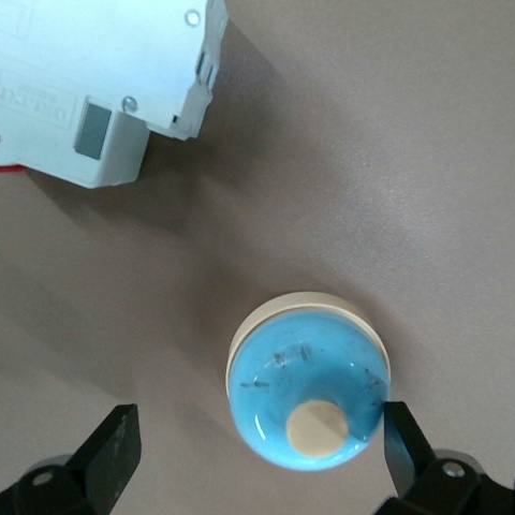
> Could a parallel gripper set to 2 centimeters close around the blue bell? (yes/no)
No
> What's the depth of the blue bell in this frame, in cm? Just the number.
13.0
